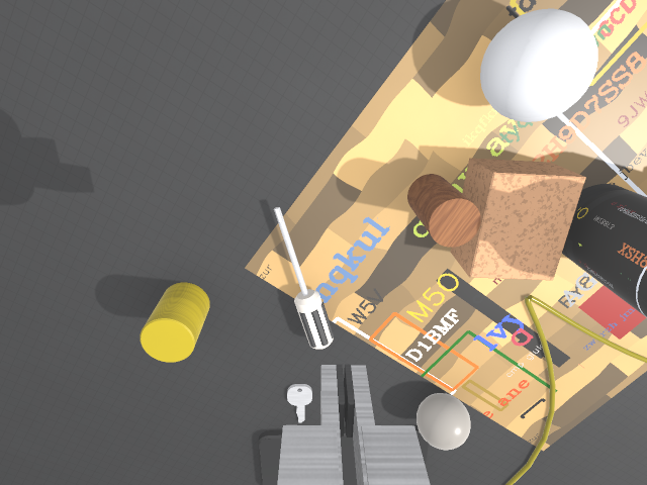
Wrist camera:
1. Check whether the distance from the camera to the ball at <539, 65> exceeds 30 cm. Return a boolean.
false
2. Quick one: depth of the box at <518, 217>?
24.9 cm
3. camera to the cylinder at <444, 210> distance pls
23.1 cm
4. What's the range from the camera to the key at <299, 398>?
34.9 cm
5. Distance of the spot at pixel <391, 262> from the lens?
30.3 cm
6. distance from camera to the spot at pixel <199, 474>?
38.5 cm
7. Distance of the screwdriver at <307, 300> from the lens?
29.3 cm
